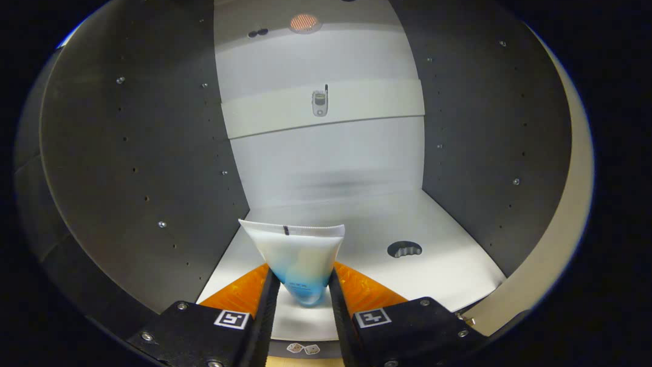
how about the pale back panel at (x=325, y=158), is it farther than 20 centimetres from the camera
yes

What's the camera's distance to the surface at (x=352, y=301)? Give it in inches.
approx. 3.4 inches

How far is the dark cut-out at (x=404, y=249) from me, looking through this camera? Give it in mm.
approx. 220 millimetres

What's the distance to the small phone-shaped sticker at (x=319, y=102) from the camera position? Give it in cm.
approx. 28.8 centimetres

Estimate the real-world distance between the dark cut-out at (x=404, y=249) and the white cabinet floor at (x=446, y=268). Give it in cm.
approx. 6.3 centimetres

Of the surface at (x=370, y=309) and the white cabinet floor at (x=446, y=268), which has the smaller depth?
the surface at (x=370, y=309)

